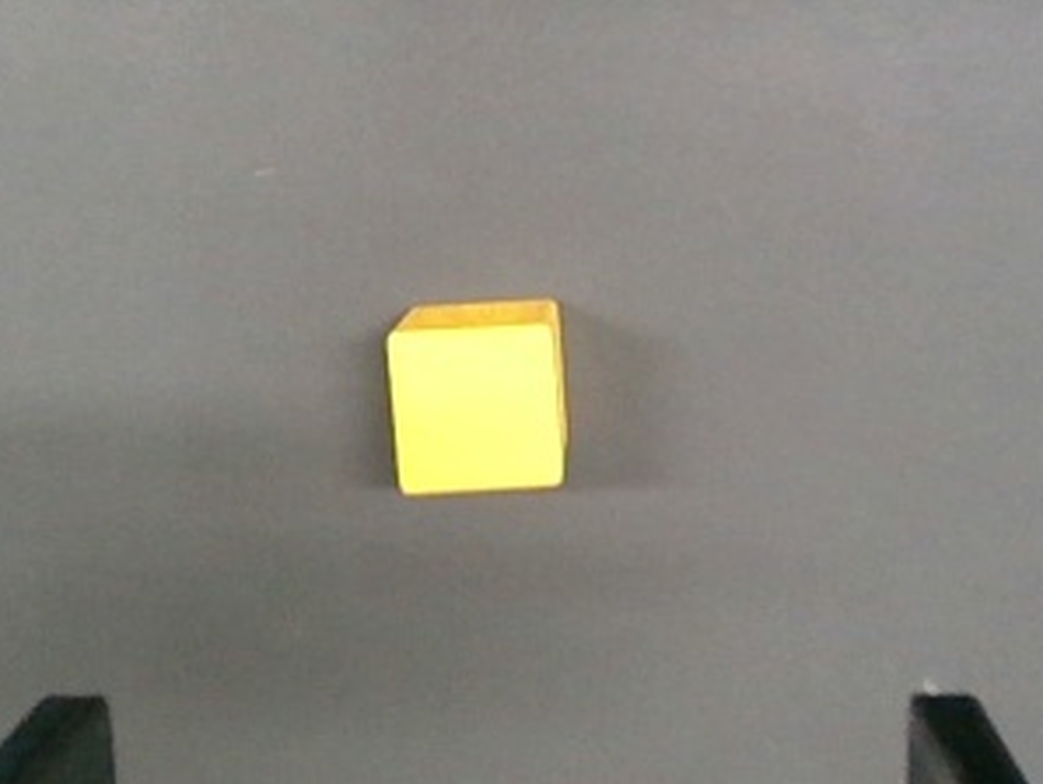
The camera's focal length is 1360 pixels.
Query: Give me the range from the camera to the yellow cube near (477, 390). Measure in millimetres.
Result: 405
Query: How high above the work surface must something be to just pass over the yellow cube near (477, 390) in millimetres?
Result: 49
